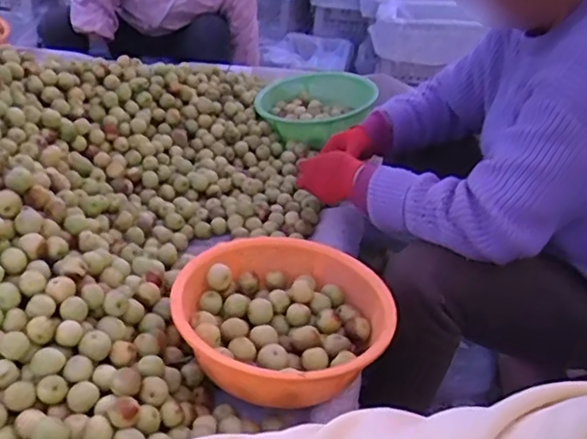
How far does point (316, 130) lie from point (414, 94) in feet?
0.753

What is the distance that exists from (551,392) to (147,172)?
3.078ft

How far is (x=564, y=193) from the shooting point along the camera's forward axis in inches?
31.24

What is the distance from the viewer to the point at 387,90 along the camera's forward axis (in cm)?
253.3

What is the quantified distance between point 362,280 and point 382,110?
0.466 metres

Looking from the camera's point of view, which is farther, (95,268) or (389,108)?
(389,108)

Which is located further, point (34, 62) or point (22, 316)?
point (34, 62)

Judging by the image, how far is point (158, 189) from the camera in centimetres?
114.1

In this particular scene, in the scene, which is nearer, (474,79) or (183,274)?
(183,274)

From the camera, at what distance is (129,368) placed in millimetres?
653

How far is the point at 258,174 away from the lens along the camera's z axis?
125.6 cm

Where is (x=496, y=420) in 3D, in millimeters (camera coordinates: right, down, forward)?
(107, 106, 320)

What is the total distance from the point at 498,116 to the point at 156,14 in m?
1.488

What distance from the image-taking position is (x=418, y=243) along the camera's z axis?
2.871 ft

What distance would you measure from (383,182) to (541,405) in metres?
0.602

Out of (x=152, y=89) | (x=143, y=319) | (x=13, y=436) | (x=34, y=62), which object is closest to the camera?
(x=13, y=436)

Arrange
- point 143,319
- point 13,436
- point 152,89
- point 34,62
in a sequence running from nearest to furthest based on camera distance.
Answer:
point 13,436 → point 143,319 → point 34,62 → point 152,89

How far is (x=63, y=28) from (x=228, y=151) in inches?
48.64

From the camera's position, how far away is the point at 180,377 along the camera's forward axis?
0.696m

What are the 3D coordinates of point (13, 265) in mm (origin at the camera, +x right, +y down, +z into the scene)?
(-329, 54, 715)

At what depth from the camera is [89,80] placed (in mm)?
1209

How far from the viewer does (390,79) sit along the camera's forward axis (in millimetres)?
2478

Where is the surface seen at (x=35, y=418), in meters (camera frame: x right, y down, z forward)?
(-0.255, 0.197, 0.601)
